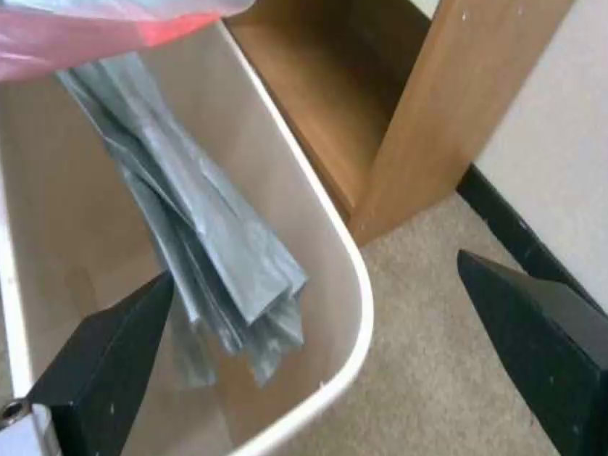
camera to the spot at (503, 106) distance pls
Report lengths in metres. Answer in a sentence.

The distance from the camera to the spot at (503, 106) comes out to 0.609 metres.

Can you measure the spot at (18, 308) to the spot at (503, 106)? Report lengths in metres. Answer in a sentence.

Going straight from the spot at (18, 308) to the spot at (503, 106) covers 0.682 metres.

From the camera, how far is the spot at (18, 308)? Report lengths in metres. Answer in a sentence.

The spot at (18, 308) sits 0.108 metres from the camera.

